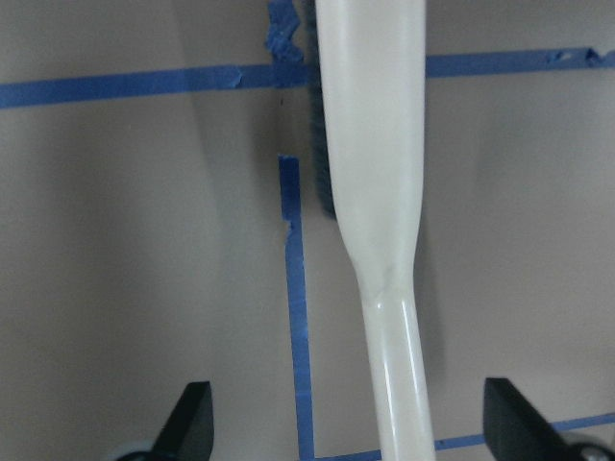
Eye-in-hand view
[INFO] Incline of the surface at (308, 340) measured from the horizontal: 0°
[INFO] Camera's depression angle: 68°
